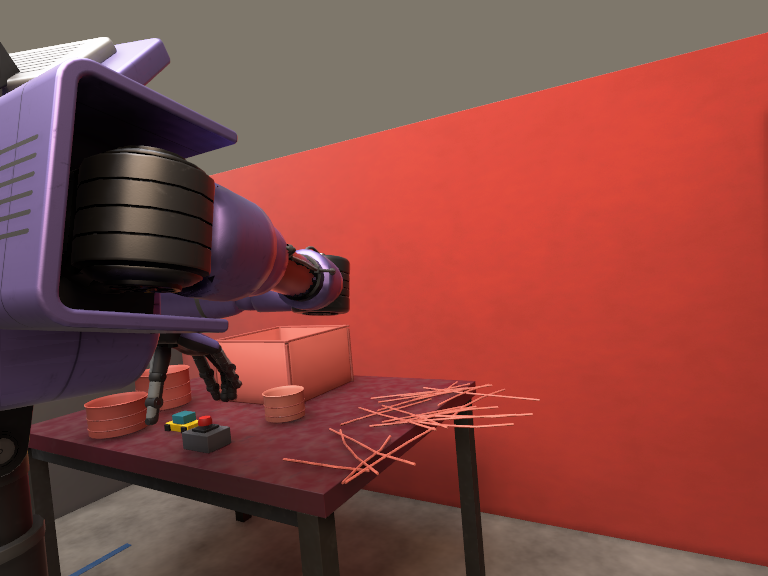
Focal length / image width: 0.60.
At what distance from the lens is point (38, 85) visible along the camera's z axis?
1.214 feet

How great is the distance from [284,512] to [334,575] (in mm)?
163

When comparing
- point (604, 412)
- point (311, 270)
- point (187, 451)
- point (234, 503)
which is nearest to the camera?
point (311, 270)

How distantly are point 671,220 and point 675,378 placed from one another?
593 mm

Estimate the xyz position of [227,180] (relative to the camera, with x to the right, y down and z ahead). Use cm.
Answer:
(-95.3, -65.5, 287.8)

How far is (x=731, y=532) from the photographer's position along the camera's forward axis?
173.1 cm

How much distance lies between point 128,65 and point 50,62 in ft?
0.348

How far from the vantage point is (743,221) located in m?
1.643

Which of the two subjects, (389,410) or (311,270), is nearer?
(311,270)

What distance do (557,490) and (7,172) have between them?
85.88 inches

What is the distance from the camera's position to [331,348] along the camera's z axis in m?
1.751

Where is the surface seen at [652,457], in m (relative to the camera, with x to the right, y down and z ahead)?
(1.046, 0.660, 1.841)

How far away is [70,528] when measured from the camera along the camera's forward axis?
2.399 meters

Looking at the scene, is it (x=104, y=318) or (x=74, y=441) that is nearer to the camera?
(x=104, y=318)

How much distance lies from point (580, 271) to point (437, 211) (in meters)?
0.685

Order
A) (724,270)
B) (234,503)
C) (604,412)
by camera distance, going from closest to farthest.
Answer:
(234,503)
(724,270)
(604,412)

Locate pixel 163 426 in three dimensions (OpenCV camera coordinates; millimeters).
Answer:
(-687, 431, 1472)

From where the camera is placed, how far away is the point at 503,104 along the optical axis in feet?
6.629

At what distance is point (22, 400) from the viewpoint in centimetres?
49.7

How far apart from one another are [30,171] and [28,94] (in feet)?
0.227

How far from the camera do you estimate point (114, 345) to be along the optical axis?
0.543 metres

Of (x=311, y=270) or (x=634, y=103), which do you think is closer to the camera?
(x=311, y=270)

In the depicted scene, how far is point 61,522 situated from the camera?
2.471 m
